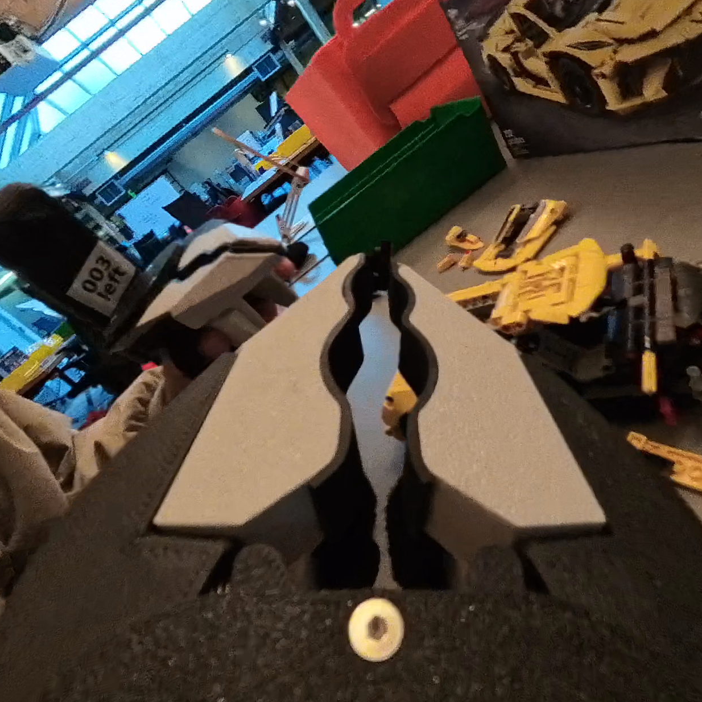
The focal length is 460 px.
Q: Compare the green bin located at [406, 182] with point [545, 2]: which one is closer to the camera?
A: I'd say point [545, 2].
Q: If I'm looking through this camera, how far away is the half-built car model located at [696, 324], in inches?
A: About 8.2 in from the camera.
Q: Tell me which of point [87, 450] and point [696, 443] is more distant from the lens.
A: Point [87, 450], it's more distant.
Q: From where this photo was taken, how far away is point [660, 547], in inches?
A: Its depth is about 2.4 in.
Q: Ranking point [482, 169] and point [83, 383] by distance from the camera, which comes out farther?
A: Point [83, 383] is farther.
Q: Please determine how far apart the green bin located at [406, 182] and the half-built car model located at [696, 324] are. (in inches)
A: Best guess: 18.0 in.
